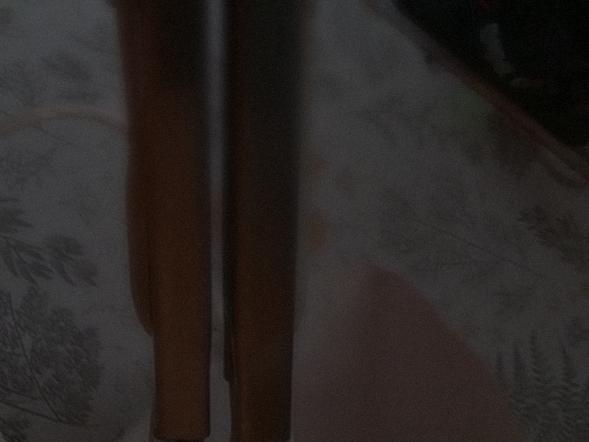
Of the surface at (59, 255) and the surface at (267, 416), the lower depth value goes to the surface at (267, 416).
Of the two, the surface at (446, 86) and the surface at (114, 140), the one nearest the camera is the surface at (114, 140).
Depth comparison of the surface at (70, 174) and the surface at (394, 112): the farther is the surface at (394, 112).
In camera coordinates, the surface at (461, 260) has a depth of 43.9 cm.
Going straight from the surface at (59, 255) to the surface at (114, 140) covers 6.3 cm.
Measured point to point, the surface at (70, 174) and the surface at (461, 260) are 26.5 cm apart.
